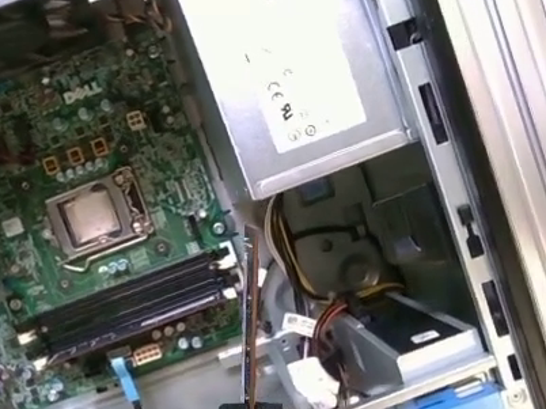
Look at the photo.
Prompt: In the real world, how wide is the processor socket? Use cm.
Response: 6.6 cm

Prompt: Could you estimate how far the processor socket is from the camera? Use cm.
Response: 37.9 cm

Prompt: Tell me the distance from the viewpoint to the green motherboard. Use cm.
Response: 38.0 cm

